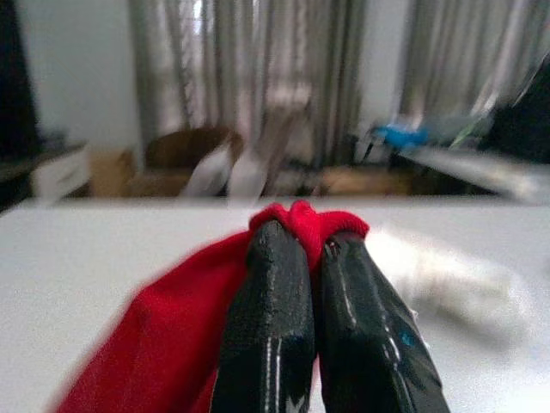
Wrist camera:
| camera proximity point (466, 306) vs point (302, 211) | point (302, 211) |
| viewer distance to point (215, 246) (cm) | 10.9 |
| camera-to-point (185, 334) distance (cm) | 9.4 |
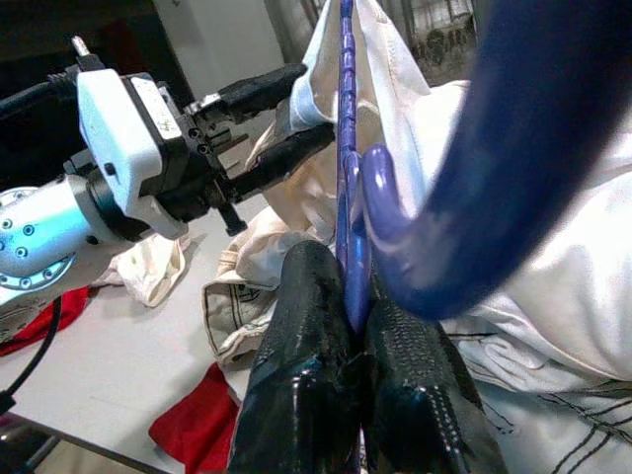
| camera proximity point (520, 264) vs point (312, 99) | point (520, 264) |
| viewer distance to point (166, 376) (cm) | 40.8 |
| camera-to-point (171, 100) distance (cm) | 18.6 |
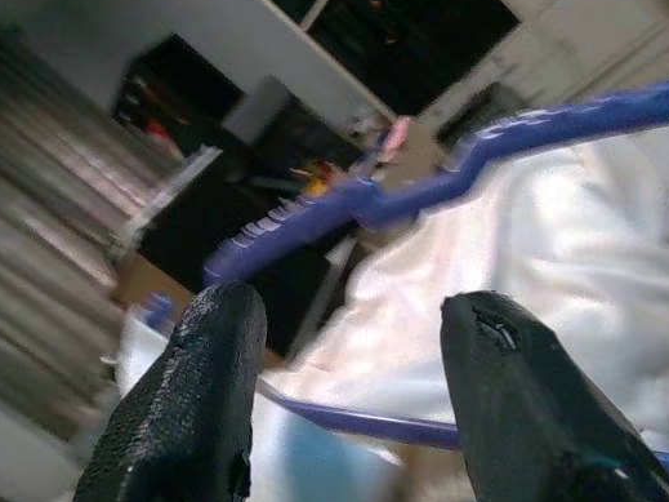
| camera proximity point (172, 400) vs point (286, 220) | point (172, 400) |
| viewer distance to point (476, 181) (cm) | 13.0 |
| camera-to-point (551, 133) distance (cm) | 11.6 |
